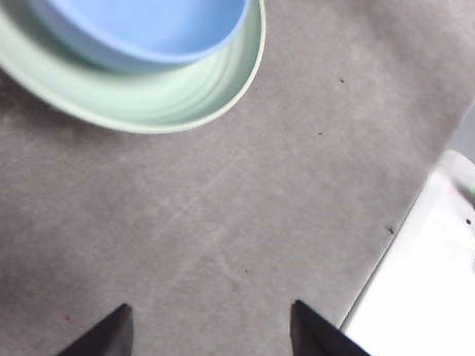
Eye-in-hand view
What lateral offset do the fingertips have to make up to be aligned with the blue bowl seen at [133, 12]?
My estimate is 61 mm to the left.
Forward distance along the gripper's pointing direction, fingertips to the blue bowl?
About 281 mm, forward only.
Along the gripper's pointing direction, how far is the fingertip plane from the green plate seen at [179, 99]?
Looks like 260 mm.
gripper has to go right for the green plate?
nope
